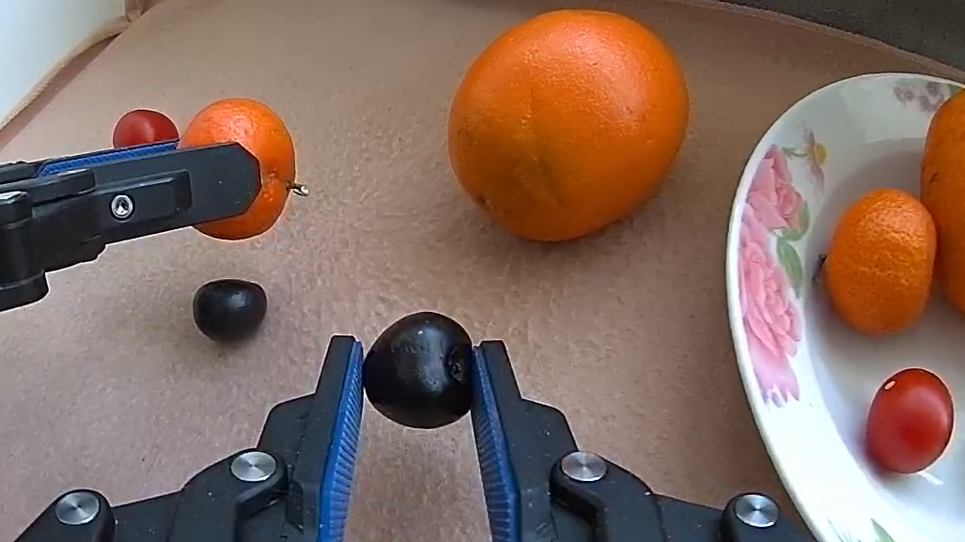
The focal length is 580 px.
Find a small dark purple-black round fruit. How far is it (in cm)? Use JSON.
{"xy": [417, 371], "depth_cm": 11.3}
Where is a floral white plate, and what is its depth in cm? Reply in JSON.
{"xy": [781, 294], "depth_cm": 11.9}
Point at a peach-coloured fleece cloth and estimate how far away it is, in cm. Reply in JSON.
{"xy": [368, 50], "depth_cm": 26.8}
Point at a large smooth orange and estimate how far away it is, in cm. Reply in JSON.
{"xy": [568, 125], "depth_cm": 13.9}
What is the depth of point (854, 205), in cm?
11.9
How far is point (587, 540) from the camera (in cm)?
6.7
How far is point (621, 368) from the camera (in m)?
0.143
